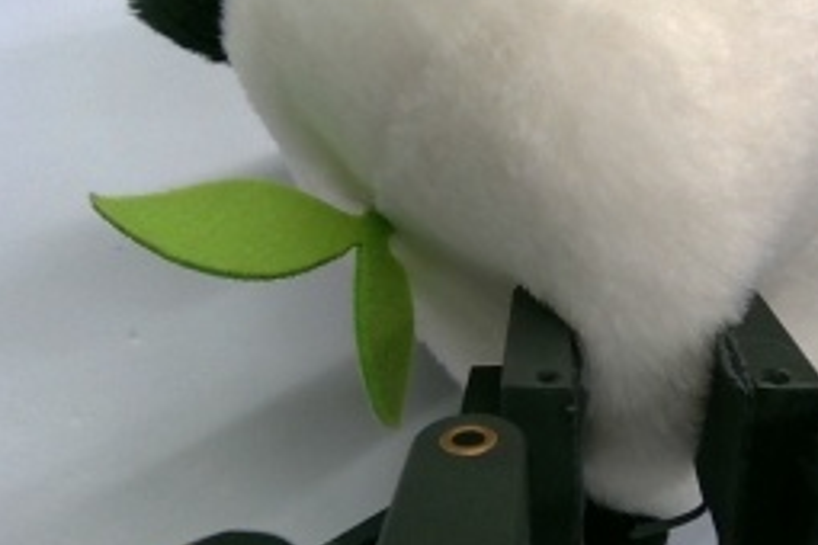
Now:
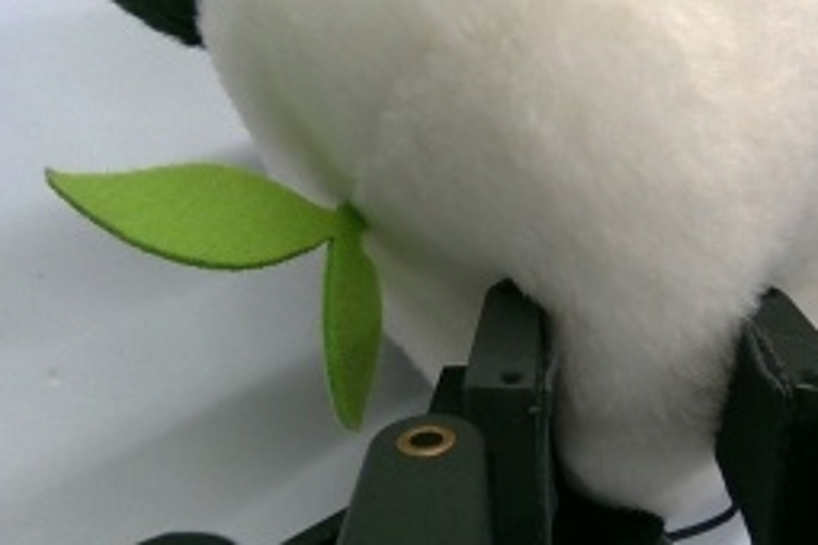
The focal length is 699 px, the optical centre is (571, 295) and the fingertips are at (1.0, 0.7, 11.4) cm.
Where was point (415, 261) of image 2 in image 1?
[441, 263]
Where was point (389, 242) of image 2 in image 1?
[414, 245]
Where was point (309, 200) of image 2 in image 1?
[336, 207]
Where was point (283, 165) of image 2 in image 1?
[310, 175]
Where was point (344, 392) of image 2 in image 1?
[380, 392]
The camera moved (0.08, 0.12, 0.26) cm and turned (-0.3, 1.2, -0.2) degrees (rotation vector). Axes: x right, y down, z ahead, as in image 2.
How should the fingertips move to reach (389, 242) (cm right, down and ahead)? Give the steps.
Same point in image 1: (414, 245)
Lens distortion: small
Corrected for the turn = (414, 245) rotated by (0.3, -1.2, 0.2) degrees = (399, 240)
Disparity in x = 399 - 389 = 10 px
Pixels from centre = 399 - 571 = -172 px
Depth = (focal length · move right - pixels from centre · move ahead) / disparity = (699 · 0.08 - (-172) · 0.26) / 10 = (55.92 - (-44.72)) / 10 = 100.64 / 10 = 10.1 cm
Right of the camera = (x - centre x) · depth / focal length = (389 - 571) · 10.1 / 699 = -2.6 cm
Down from the camera = (y - centre y) · depth / focal length = (242 - 295) · 10.1 / 699 = -0.8 cm
Offset = (right, down, depth) - fingertips = (-2.6, -0.8, 10.1) - (1.0, 0.7, 11.4) = (-3.6, -1.5, -1.3) cm
If I closed now, would that point be between the fingertips? no
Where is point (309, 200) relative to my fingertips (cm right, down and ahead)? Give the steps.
Same point in image 1: (336, 207)
Lens distortion: small
Corrected for the turn = (336, 207) rotated by (0.3, -1.2, 0.2) degrees = (320, 202)
Disparity in x = 320 - 309 = 11 px
Pixels from centre = 320 - 571 = -251 px
Depth = (focal length · move right - pixels from centre · move ahead) / disparity = (699 · 0.08 - (-251) · 0.26) / 11 = (55.92 - (-65.26)) / 11 = 121.18 / 11 = 11.0 cm
Right of the camera = (x - centre x) · depth / focal length = (309 - 571) · 11.0 / 699 = -4.1 cm
Down from the camera = (y - centre y) · depth / focal length = (200 - 295) · 11.0 / 699 = -1.5 cm
Offset = (right, down, depth) - fingertips = (-4.1, -1.5, 11.0) - (1.0, 0.7, 11.4) = (-5.1, -2.2, -0.4) cm
If I closed now, would that point be between the fingertips? no
